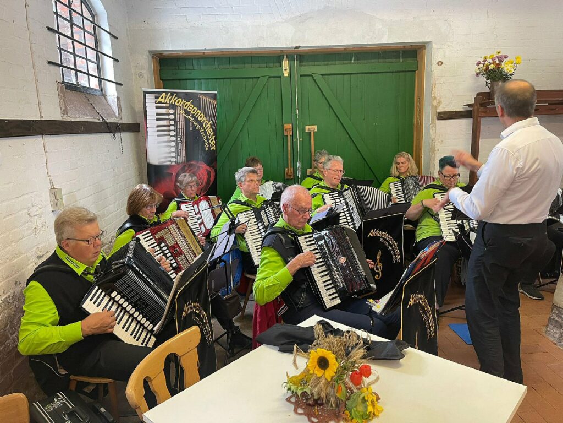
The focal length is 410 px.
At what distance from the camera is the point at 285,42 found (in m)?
4.74

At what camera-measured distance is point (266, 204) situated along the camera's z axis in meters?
3.56

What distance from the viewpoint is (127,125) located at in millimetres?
4324

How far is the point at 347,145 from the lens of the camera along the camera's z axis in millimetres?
5273

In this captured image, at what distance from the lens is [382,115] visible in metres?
5.22

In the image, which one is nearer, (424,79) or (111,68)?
(111,68)

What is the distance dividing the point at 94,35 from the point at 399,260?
3474mm

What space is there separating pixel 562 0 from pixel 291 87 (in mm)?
3252

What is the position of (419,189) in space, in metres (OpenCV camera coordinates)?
(1.51, -0.24, 4.48)

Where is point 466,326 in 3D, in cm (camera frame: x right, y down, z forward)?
(152, 94, 338)

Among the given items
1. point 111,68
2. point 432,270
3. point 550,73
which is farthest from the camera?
point 550,73

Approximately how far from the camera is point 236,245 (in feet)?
11.0

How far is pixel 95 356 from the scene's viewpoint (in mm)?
2049

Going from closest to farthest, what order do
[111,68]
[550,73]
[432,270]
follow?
[432,270] < [111,68] < [550,73]

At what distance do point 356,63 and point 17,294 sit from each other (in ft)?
14.2

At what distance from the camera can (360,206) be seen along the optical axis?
12.7 ft

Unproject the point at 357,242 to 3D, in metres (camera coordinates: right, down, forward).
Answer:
(0.48, 0.19, 2.61)

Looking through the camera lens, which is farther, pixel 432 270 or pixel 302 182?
pixel 302 182

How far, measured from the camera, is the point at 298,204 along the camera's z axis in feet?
8.19

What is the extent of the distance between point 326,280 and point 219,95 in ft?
11.1

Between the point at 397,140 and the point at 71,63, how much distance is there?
148 inches

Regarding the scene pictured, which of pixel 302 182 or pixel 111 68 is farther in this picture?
pixel 302 182

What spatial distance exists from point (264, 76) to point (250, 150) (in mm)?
908
